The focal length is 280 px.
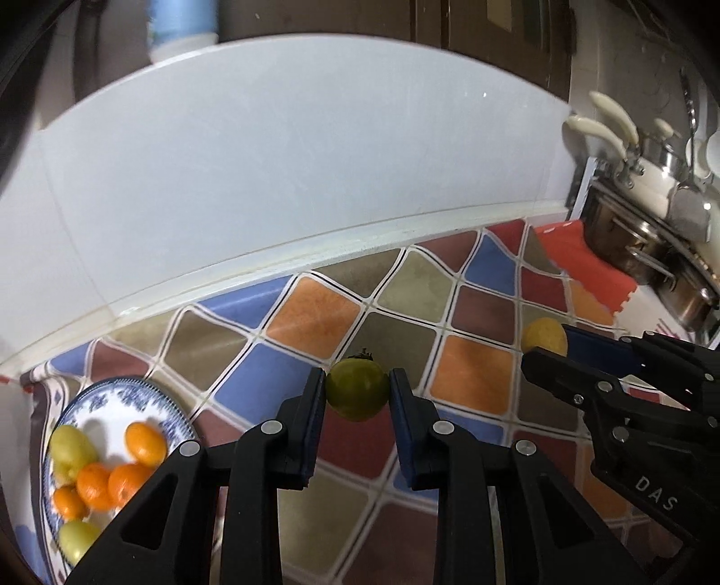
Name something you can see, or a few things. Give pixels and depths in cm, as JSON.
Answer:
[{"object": "checkered cloth", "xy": [311, 311], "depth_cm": 24.6}, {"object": "green fruit", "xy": [357, 394], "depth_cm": 11.0}, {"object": "white wall", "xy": [288, 171], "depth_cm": 20.2}]

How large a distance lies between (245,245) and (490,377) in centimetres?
24.0

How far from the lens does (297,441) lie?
2.97 inches

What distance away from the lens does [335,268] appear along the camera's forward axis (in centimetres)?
24.8

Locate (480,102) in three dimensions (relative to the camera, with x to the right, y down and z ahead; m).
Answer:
(0.134, -0.219, 0.217)

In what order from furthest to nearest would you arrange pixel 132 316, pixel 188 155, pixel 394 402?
pixel 132 316 > pixel 188 155 > pixel 394 402

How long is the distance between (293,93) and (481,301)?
264 millimetres

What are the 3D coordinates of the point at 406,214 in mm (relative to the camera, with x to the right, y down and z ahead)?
(53, -97, 281)

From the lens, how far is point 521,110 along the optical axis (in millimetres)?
238

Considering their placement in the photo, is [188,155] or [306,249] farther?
[306,249]

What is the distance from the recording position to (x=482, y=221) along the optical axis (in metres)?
0.32

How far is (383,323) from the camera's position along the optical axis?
252 mm

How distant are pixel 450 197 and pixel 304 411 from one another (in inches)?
11.28

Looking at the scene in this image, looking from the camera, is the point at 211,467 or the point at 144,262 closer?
the point at 211,467

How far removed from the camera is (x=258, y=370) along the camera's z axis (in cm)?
21.5

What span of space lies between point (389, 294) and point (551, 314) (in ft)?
0.62

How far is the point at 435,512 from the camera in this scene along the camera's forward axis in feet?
0.44

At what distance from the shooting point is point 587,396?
7.9 centimetres
